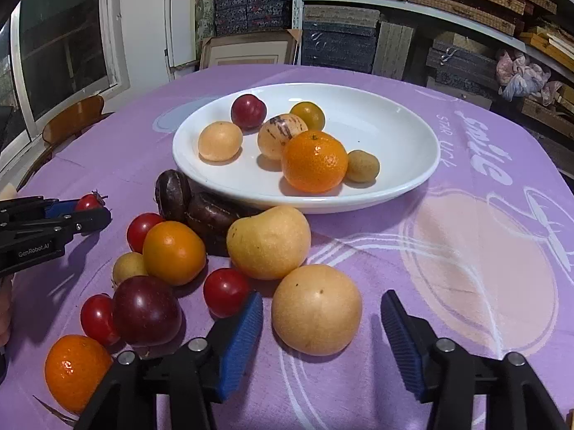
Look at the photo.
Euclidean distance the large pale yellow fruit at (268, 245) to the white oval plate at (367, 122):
23.2 cm
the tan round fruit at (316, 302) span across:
4.3 cm
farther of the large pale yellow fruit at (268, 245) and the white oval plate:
the white oval plate
